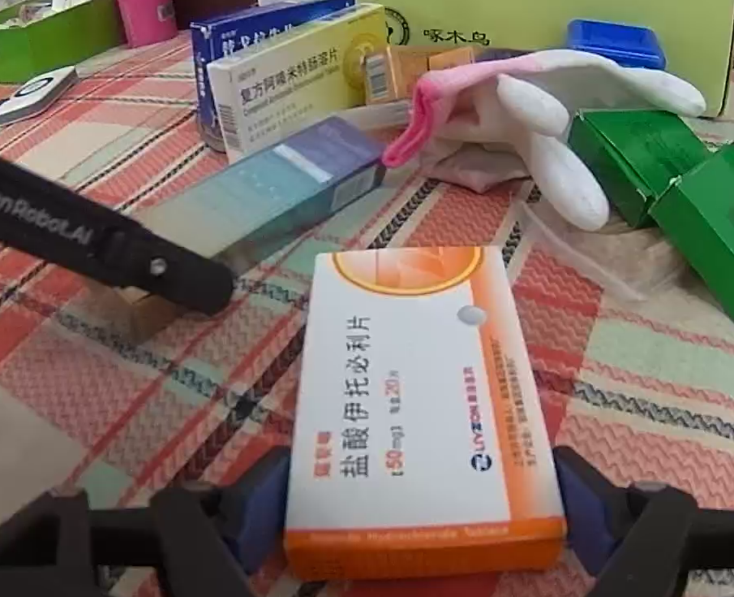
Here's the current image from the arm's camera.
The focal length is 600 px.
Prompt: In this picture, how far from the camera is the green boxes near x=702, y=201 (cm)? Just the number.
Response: 19.8

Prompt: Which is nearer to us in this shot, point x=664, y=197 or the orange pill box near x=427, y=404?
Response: orange pill box near x=427, y=404

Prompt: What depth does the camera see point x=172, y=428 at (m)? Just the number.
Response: 0.180

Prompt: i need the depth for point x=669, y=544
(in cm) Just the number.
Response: 7.1

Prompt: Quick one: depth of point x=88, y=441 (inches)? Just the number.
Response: 7.0

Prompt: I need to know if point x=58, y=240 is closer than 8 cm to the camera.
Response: no

